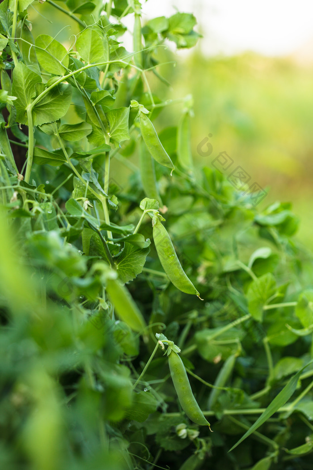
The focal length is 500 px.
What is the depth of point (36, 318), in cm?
33.1
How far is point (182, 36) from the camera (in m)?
0.549
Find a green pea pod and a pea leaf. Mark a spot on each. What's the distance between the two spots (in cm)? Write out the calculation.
Green pea pod: pixel (171, 259), depth: about 43.0 cm
Pea leaf: pixel (24, 90), depth: about 42.2 cm
Difference across the image: about 19.0 cm
Depth difference = 43.0 - 42.2 = 0.8 cm
Total distance = sqrt(difference across the image^2 + depth difference^2) = sqrt(19.0^2 + 0.8^2) = 19.0 cm
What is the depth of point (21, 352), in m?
0.317
